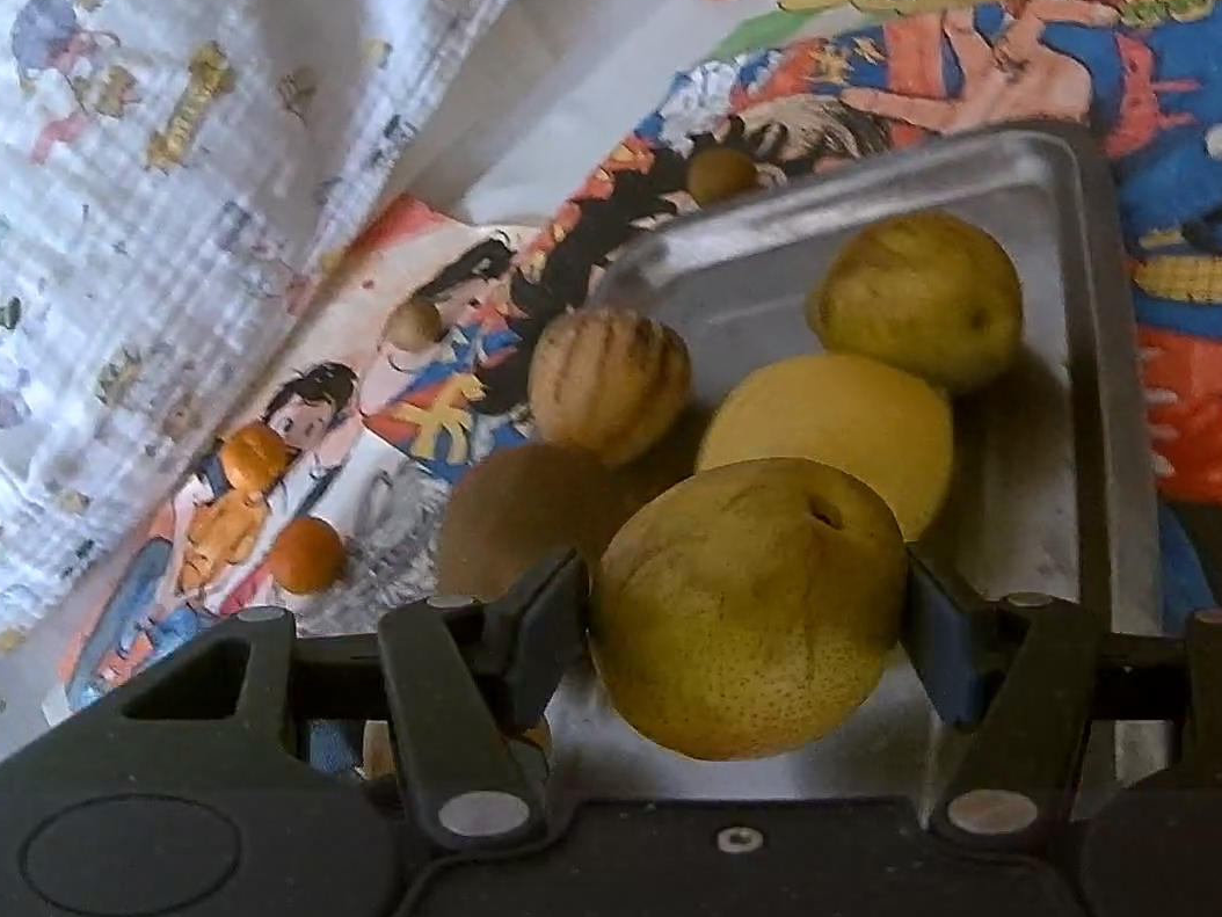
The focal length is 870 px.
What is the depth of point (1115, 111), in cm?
26.6
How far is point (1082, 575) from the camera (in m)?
0.183
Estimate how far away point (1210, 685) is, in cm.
6.9
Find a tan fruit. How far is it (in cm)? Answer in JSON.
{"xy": [746, 605], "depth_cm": 11.3}
